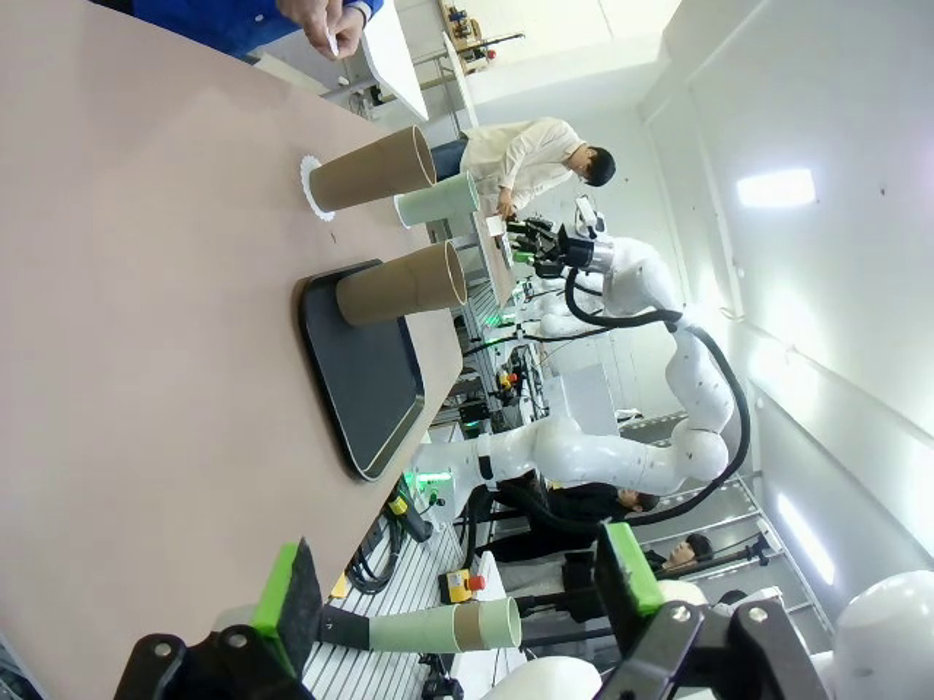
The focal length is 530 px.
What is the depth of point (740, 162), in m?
3.417
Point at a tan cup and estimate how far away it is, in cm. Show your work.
Location: (423, 280)
Endpoints: (394, 260), (406, 314)
Size in the image = √((406 − 394)² + (314 − 260)²) = 55 px
Actual size ≈ 7.0 cm
Depth = focal length × actual size ÷ size in the image = 530 × 7.0 ÷ 55 = 67.5 cm
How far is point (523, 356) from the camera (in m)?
3.102
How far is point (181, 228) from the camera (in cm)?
40.1
